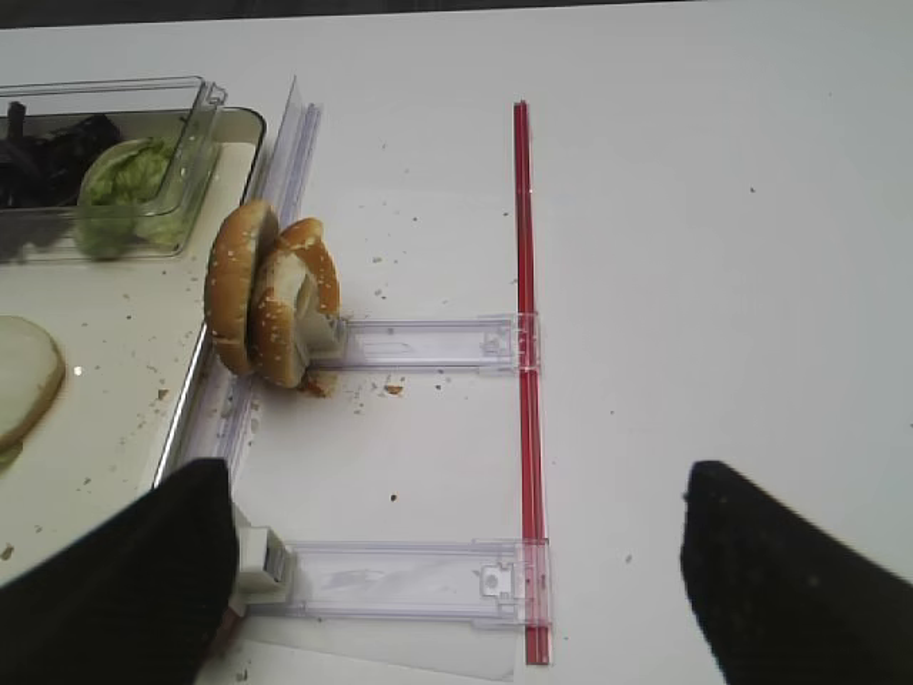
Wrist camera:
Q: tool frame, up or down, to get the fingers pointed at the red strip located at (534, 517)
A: down
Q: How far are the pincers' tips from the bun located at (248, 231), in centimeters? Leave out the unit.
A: 25.5
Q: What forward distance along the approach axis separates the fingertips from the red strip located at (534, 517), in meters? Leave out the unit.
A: 0.186
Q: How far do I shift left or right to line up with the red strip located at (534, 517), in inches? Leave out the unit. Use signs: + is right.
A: +1.5
